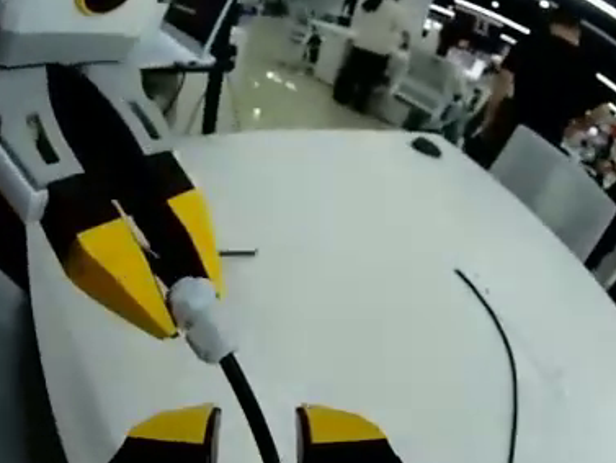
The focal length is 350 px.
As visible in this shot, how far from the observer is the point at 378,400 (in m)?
0.319

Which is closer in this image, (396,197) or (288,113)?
(396,197)

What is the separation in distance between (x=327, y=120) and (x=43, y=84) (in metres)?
3.323

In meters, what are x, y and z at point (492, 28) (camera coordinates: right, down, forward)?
(2.101, -2.138, 2.881)

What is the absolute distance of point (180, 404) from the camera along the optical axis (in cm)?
25.0

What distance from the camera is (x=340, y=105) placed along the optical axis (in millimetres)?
3713

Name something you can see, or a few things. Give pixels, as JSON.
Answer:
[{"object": "black cable", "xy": [265, 447]}]

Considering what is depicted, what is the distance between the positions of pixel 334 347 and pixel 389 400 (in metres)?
0.083

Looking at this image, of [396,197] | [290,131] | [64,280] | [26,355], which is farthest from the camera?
[290,131]

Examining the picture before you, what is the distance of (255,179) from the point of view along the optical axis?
0.549 m

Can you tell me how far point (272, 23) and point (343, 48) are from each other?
5.779 feet

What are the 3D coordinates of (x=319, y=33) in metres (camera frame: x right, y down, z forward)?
(0.249, -2.563, 4.000)

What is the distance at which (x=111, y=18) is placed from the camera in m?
0.105

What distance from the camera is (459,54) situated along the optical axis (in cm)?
318.5

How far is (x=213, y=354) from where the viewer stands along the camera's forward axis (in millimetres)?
110

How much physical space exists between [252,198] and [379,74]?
3436 millimetres

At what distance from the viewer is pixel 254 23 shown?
4.704 m

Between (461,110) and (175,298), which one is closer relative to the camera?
(175,298)
